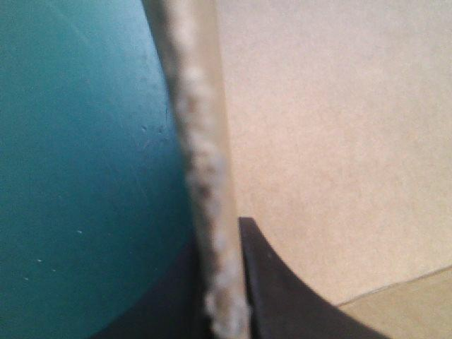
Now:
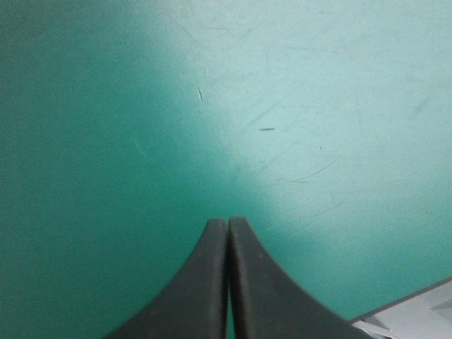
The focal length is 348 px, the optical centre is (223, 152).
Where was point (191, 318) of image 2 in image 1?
on the gripper
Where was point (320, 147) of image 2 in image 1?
out of view
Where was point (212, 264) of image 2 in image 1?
on the gripper
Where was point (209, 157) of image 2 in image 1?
out of view
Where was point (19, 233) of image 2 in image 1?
out of view
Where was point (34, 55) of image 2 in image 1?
out of view
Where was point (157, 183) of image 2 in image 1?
out of view
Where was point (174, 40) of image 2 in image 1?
out of view
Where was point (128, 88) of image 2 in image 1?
out of view
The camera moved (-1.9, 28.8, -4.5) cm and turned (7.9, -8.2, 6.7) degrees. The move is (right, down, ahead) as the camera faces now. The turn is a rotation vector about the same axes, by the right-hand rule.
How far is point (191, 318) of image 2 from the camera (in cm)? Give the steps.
In image 1: it moves with the camera, so can't triangulate
Estimated depth ≈ 6.4 cm
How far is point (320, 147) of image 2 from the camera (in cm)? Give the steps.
In image 1: out of view, so can't triangulate
Estimated depth ≈ 22.8 cm
